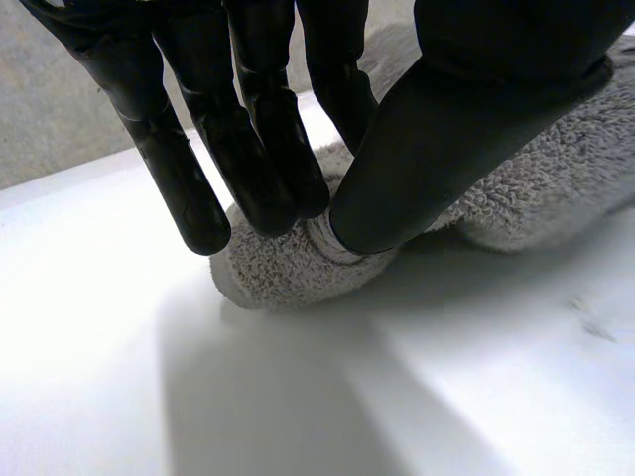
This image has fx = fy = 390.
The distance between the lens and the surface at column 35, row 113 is 0.592 m.
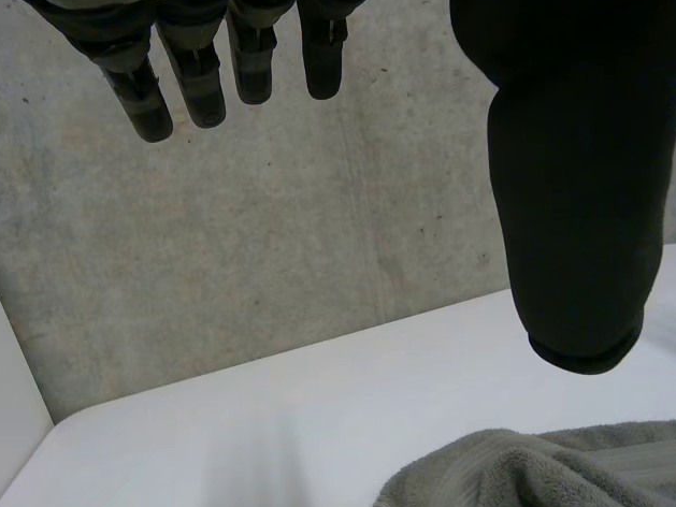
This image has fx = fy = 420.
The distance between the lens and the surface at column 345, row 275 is 0.733 m.
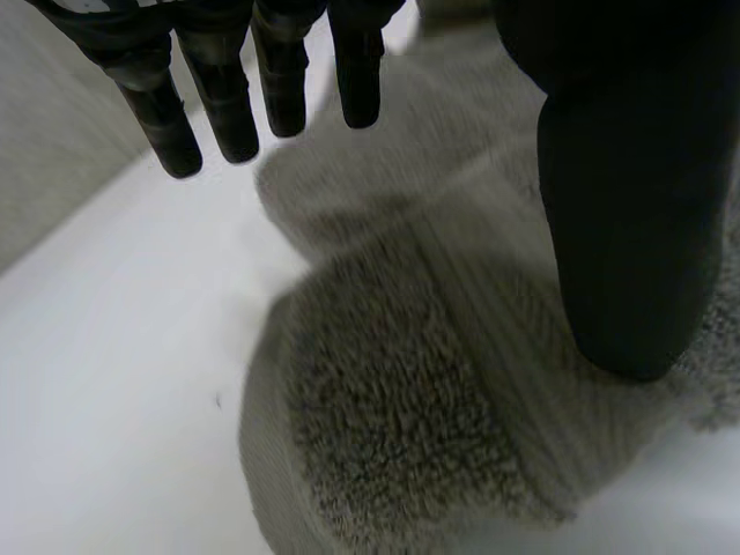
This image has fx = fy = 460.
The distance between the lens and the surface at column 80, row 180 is 0.594 m.
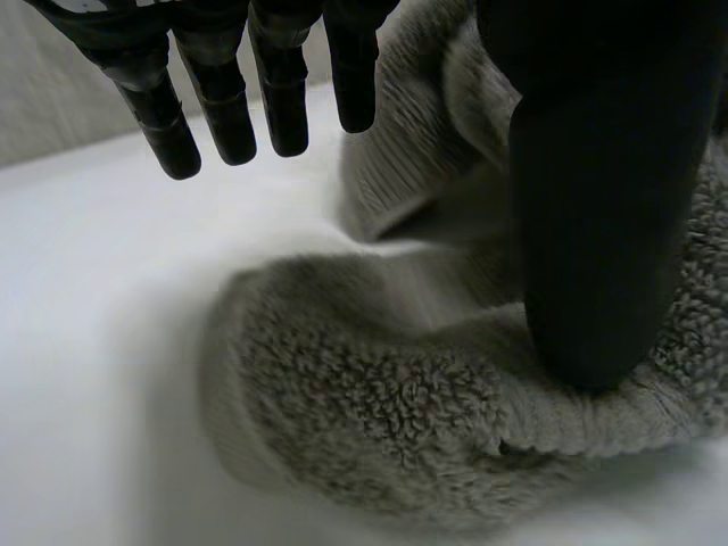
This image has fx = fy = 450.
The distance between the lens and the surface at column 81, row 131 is 0.579 m.
